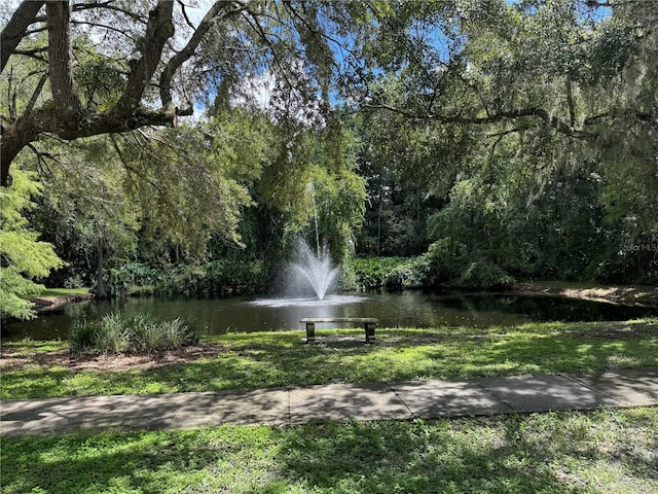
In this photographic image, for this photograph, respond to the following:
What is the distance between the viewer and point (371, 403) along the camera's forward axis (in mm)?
4637

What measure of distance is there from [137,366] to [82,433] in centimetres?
279

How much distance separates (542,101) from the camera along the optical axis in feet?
29.7

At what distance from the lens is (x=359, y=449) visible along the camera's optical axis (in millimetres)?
3615

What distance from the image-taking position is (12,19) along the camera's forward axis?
6.23m

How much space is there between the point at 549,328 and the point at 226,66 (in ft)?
29.2

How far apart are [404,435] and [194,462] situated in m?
1.63

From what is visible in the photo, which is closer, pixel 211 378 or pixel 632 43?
pixel 211 378

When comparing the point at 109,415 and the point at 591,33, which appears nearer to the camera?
the point at 109,415

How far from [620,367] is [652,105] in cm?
617

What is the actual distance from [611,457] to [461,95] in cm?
742

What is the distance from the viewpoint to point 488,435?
3.82 metres

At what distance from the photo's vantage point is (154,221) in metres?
10.7

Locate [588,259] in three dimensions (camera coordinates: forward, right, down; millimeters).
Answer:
(26422, 14454, 716)

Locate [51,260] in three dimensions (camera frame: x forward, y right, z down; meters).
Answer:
(13.70, -8.00, 0.40)

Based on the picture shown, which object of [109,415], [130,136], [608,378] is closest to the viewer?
[109,415]

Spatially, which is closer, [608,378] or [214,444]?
[214,444]

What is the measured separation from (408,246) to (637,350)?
34.8 meters

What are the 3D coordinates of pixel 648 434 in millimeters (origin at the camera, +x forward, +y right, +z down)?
(3754, 2525, 1484)

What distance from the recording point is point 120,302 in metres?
25.7

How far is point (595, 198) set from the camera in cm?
2489

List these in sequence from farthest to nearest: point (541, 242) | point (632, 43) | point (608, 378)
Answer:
1. point (541, 242)
2. point (632, 43)
3. point (608, 378)

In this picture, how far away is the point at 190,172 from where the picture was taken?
32.4 feet
